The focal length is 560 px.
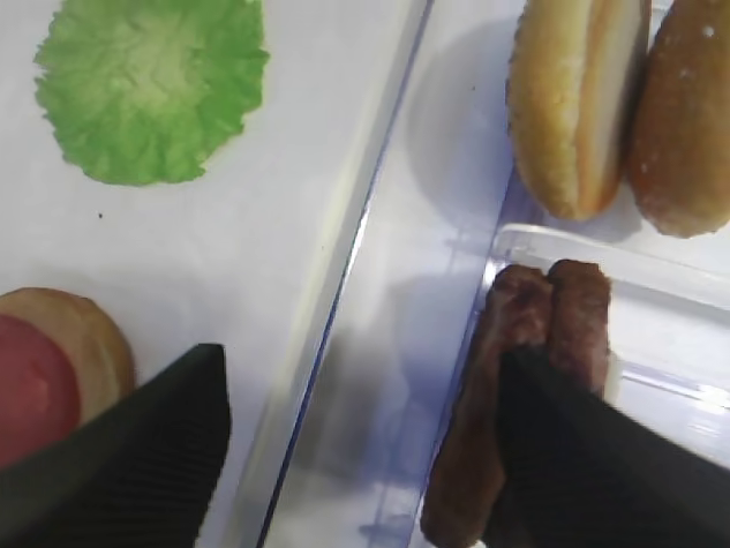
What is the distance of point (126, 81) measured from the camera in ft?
0.87

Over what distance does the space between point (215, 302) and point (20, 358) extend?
0.264 ft

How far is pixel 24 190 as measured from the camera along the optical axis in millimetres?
270

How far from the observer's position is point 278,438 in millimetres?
240

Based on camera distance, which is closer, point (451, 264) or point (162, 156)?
point (451, 264)

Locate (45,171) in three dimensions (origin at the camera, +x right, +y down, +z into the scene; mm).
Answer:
(-152, -49, 270)

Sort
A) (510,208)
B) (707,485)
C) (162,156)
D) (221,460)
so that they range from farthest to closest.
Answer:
(162,156) > (510,208) > (221,460) > (707,485)

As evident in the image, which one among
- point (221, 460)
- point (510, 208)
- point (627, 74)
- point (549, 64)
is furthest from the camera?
point (510, 208)

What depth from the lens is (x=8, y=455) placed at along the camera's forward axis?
0.23 metres

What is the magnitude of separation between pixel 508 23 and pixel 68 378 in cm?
23.8

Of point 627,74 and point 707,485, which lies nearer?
point 707,485

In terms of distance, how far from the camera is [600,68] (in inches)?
6.12

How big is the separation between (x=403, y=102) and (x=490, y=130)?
40 millimetres

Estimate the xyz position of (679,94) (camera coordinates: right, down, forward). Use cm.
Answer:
(8.6, -4.9, 15.4)

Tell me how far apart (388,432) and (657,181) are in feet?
0.45

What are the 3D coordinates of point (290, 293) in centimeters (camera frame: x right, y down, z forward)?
(-3.2, 0.8, 24.4)

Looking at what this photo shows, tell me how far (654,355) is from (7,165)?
30.1 cm

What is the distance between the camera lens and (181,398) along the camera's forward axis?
0.10 meters

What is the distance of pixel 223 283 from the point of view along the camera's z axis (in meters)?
0.25

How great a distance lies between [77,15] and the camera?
0.28m

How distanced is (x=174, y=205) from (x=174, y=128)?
0.04 meters

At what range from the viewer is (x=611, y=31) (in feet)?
0.51

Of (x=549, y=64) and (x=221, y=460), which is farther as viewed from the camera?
(x=549, y=64)
